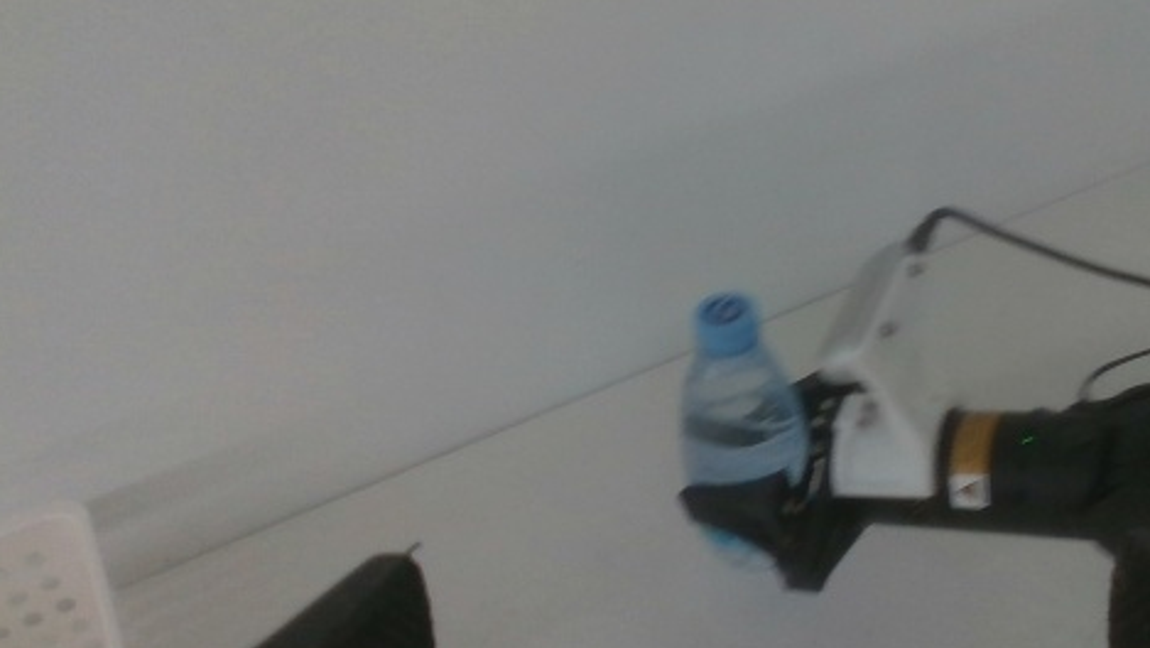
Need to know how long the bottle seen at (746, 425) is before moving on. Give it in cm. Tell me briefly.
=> Around 8.8cm long.
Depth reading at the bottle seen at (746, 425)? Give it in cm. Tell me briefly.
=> 50.9cm or so.
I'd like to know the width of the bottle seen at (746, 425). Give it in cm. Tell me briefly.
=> Around 5.0cm across.
